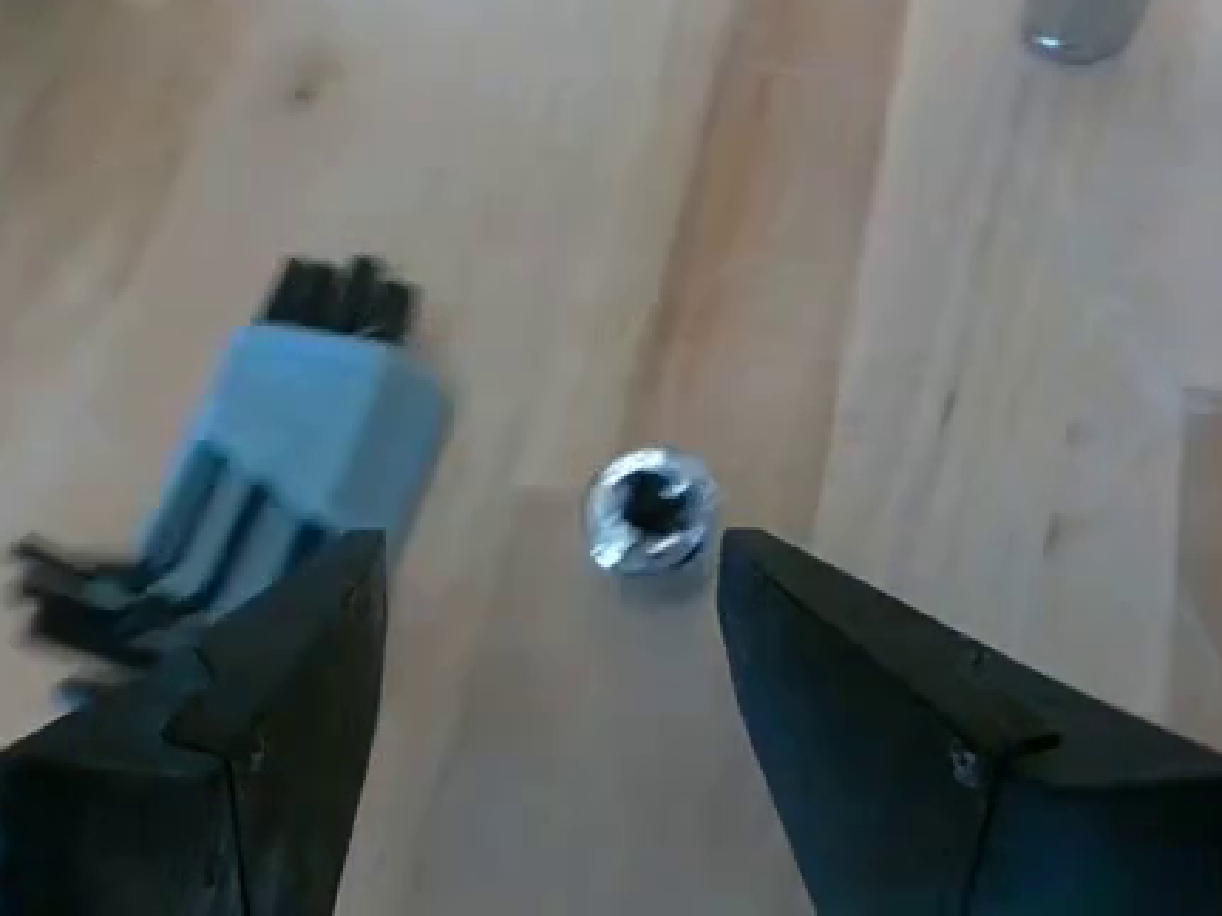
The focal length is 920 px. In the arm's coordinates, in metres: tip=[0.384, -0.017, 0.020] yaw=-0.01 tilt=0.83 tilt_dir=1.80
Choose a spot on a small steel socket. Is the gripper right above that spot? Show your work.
Small steel socket: pixel (647, 511)
Where the gripper would land: (599, 623)
Gap right in the picture: about 0.010 m
Gap up in the picture: about 0.010 m
Picture right, in the arm's axes = (cos(yaw), sin(yaw)) = (cos(-0.01), sin(-0.01)) = (1.000, -0.010)
Picture up, in the arm's axes = (-sin(yaw), cos(yaw)) = (0.010, 1.000)
Move = gap right * picture right + gap up * picture up = 0.010 * (1.000, -0.010) + 0.010 * (0.010, 1.000) = (0.010, 0.010) m
New position = tip + move = (0.384, -0.017) + (0.010, 0.010) = (0.394, -0.007) m
Distance to move = sqrt(0.010^2 + 0.010^2) = 0.014 m
Lined up (within 0.02 m)? 0.014 < 0.02, so yes
